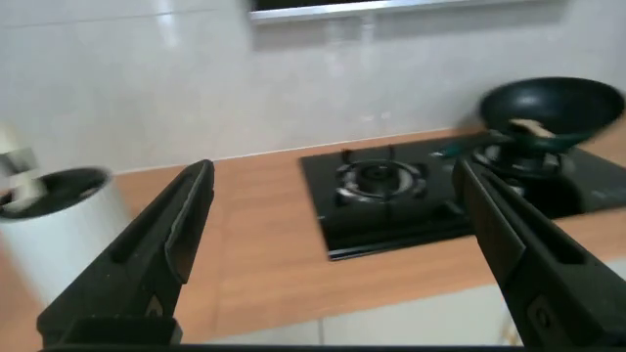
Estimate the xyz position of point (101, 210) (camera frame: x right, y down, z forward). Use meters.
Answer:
(-0.295, 0.047, 0.446)

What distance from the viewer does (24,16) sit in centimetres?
71.5

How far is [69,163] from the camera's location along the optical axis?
0.893 m

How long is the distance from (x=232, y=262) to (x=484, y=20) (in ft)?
3.043

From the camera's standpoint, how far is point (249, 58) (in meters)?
0.835

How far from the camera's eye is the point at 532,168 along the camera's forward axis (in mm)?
722

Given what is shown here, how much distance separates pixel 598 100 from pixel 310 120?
2.381 feet

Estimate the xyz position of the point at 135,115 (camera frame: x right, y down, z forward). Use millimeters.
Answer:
(-476, -168, 863)

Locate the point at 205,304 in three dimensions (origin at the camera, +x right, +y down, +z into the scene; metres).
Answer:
(-0.163, 0.200, 0.497)

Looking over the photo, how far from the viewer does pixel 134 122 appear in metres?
0.873

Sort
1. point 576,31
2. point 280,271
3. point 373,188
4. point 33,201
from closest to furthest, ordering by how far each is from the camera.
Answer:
point 33,201
point 280,271
point 373,188
point 576,31

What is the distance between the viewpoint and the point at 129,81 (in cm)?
81.7

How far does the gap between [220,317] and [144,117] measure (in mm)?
631

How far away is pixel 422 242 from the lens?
58.5 cm

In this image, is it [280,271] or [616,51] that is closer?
[280,271]

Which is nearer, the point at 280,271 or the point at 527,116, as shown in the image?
the point at 280,271

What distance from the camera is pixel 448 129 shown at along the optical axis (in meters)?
1.042

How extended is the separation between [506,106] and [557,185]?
0.310m

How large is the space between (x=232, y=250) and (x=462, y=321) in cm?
44.4

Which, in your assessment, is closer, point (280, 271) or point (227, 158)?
point (280, 271)

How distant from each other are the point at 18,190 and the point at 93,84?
0.492 m

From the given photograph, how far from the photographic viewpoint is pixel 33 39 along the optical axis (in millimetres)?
739

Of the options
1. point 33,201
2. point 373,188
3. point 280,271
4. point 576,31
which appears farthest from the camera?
point 576,31
